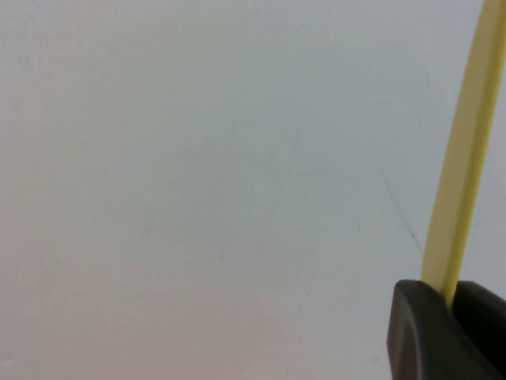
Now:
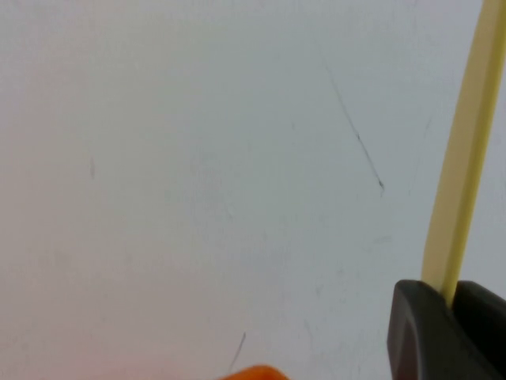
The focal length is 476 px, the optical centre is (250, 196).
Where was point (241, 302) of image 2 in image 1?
[308, 360]
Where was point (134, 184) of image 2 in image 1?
[239, 270]
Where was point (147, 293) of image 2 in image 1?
[241, 346]
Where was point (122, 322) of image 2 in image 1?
[223, 366]
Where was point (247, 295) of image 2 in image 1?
[313, 355]
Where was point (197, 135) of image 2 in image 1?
[283, 237]
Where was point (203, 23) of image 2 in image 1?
[292, 166]
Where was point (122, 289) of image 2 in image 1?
[225, 342]
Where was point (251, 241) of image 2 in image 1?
[318, 313]
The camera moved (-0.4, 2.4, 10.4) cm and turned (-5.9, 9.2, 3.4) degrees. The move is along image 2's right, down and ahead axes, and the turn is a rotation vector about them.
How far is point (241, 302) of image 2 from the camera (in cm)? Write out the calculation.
Match in image 1: (308, 360)
Lens distortion: small
With the camera's turn undone = (308, 360) rotated by (5.9, -9.2, -3.4) degrees = (239, 304)
Shift in x = 239 - 241 = -2 px, too small to triangulate
Depth ~ 29.7 cm
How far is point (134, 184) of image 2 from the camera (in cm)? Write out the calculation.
Match in image 1: (239, 270)
Lens distortion: small
With the camera's turn undone = (239, 270) rotated by (5.9, -9.2, -3.4) degrees = (165, 224)
Shift in y = 224 - 184 = 40 px
Pixels from centre = 224 - 196 = 28 px
Depth = (focal length * move down - pixels from centre * move ahead) / shift = (476 * 2.4 - 28 * 10.4) / 40 = (1142.4 - 291.2) / 40 = 851.2 / 40 = 21.3 cm
